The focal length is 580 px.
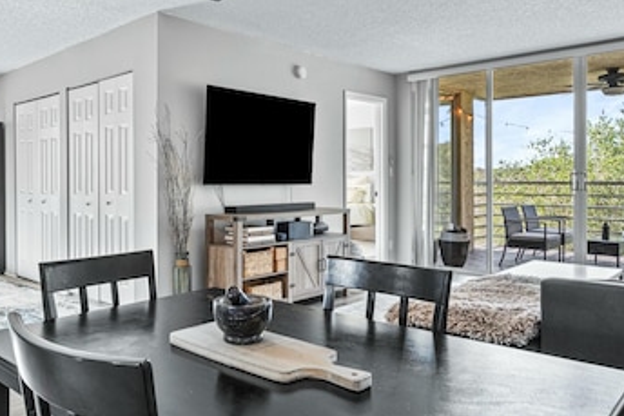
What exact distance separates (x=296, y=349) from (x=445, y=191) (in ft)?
19.4

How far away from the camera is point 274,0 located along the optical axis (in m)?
4.22

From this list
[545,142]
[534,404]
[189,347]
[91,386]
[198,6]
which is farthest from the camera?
[545,142]

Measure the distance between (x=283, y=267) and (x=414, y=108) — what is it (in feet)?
10.2

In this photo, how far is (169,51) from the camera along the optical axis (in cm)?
456

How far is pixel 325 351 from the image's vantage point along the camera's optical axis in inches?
56.9

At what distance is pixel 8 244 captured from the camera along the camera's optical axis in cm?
674

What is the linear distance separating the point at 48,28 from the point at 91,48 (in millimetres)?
512

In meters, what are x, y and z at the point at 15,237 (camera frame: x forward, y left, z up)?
(6.59, 3.51, -0.34)

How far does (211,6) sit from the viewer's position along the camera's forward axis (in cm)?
436

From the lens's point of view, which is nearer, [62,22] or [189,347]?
[189,347]

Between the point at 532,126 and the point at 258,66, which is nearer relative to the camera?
the point at 258,66

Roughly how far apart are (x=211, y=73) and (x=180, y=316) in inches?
138

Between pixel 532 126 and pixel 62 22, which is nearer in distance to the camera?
pixel 62 22

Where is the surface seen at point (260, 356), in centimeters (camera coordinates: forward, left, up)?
(139, 13, -35)

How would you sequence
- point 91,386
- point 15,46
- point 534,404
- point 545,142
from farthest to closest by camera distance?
point 545,142
point 15,46
point 534,404
point 91,386

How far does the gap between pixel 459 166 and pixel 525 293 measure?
12.9 feet

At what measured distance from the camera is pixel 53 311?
193cm

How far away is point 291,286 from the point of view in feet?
17.0

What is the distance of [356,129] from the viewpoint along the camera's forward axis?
8.16m

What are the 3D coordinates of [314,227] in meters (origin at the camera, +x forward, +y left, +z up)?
(5.65, -0.01, -0.18)

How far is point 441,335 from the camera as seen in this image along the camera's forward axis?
1699 mm

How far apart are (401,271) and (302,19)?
330cm
